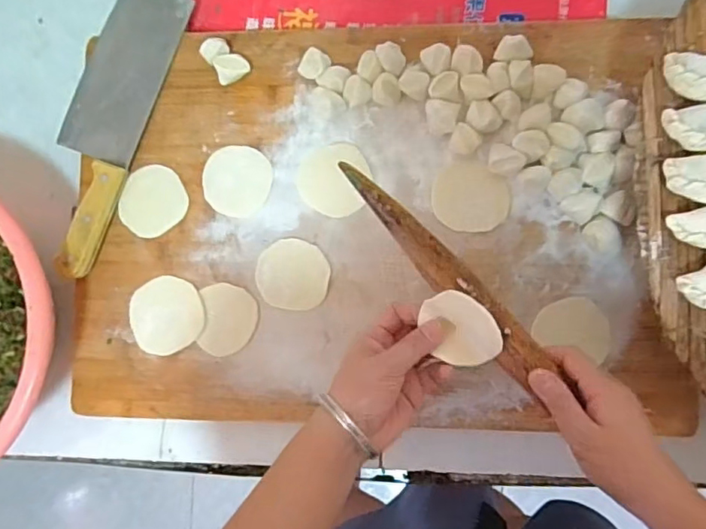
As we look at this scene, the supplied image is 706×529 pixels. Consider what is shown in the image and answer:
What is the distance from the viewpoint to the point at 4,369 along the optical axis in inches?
20.53

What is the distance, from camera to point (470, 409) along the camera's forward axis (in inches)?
19.05

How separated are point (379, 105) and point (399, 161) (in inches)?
2.15

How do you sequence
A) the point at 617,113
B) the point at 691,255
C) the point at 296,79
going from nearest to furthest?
1. the point at 691,255
2. the point at 617,113
3. the point at 296,79

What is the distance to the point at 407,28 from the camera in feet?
1.70

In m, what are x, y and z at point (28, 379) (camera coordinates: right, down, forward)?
(-0.270, 0.096, 0.463)

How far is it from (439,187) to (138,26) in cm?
32.9

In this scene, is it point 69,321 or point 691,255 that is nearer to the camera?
point 691,255

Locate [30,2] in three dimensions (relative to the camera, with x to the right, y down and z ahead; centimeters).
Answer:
(-33.4, -27.2, 57.7)

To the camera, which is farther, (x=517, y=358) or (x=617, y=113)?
(x=617, y=113)

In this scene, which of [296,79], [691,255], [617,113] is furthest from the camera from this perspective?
[296,79]

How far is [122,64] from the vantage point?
536mm

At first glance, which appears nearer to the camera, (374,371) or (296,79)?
(374,371)

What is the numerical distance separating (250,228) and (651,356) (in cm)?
37.5

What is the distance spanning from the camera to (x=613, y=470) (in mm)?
356

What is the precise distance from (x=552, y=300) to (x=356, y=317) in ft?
0.58

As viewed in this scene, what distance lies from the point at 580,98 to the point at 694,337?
22.1 centimetres

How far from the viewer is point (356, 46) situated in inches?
20.28

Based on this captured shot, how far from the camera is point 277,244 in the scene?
0.51 meters

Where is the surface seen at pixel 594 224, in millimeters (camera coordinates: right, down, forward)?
(211, -35, 472)

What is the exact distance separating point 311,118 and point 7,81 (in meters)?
0.33

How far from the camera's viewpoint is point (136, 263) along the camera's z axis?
52.5 centimetres

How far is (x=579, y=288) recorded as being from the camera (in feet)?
1.58
